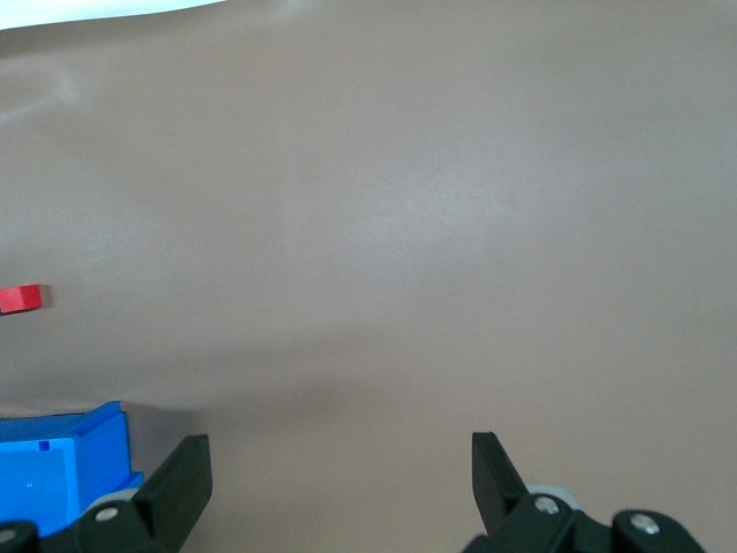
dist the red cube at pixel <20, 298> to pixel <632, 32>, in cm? 99 cm
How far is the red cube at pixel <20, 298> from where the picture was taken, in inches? Roughly 26 in from the viewpoint.
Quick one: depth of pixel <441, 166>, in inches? Looks like 26 in.
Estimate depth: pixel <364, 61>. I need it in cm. Close to 66 cm.
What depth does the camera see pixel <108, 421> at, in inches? It's about 25 in away.
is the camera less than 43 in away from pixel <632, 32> yes
